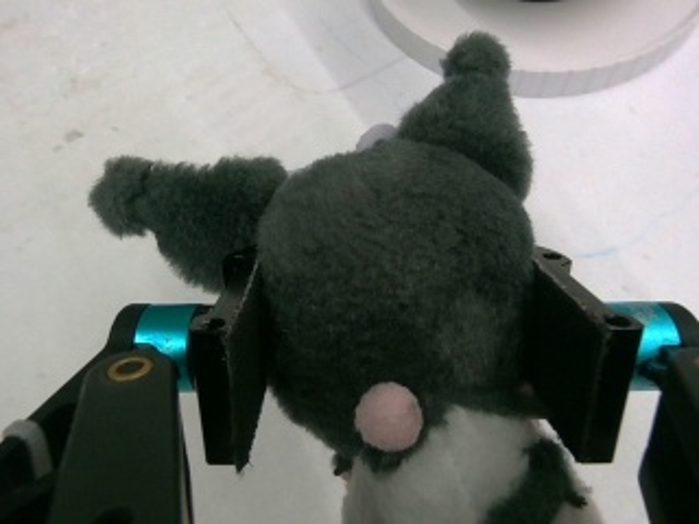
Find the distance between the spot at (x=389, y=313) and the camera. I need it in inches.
2.9 inches
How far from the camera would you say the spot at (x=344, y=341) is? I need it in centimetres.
7.7 centimetres
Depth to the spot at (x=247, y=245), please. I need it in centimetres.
9.8 centimetres
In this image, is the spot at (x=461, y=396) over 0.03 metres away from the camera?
yes
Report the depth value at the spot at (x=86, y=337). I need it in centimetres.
18.8 centimetres
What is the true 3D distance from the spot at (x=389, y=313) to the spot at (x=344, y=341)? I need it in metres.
0.009 metres
